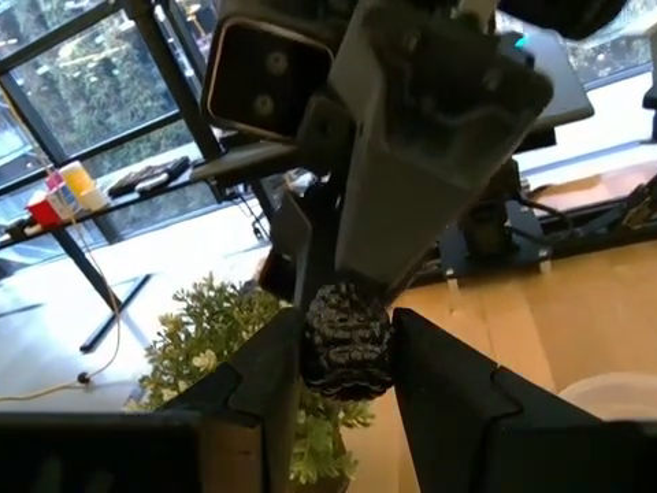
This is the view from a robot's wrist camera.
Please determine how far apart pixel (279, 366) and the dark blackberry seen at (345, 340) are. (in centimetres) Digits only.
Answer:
2.7
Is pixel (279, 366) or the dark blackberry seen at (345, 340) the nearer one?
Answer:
pixel (279, 366)
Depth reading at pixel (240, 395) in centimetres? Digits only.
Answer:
6.3
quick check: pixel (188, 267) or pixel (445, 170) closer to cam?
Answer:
pixel (445, 170)
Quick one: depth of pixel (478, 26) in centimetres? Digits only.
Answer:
13.1
